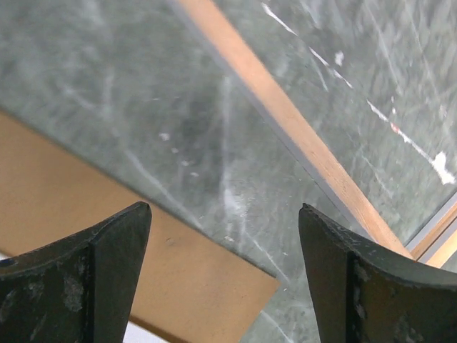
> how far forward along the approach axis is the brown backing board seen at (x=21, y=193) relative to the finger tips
0.7 inches
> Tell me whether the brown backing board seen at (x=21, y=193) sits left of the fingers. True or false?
True
